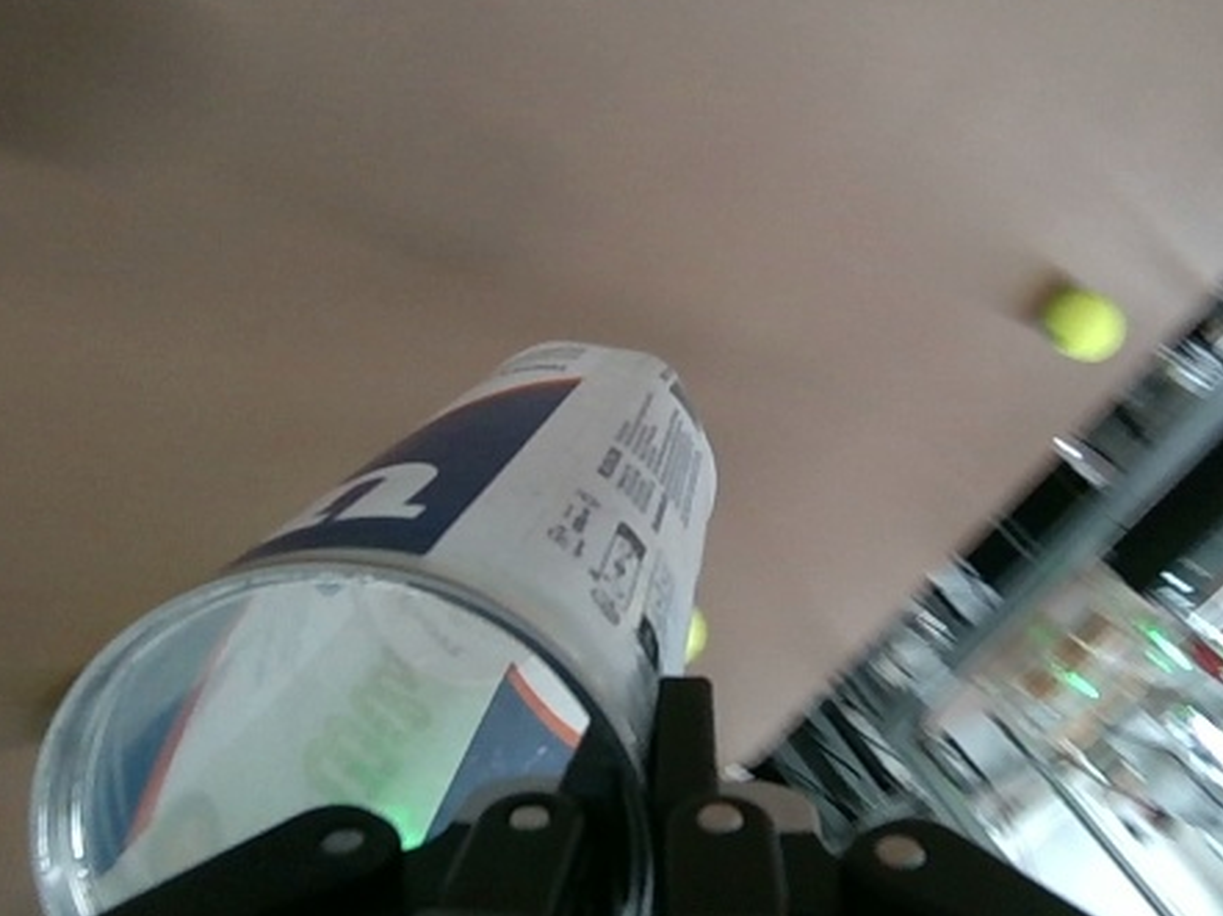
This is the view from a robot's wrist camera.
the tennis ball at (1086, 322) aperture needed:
7.4cm
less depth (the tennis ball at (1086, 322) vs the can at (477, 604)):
the can
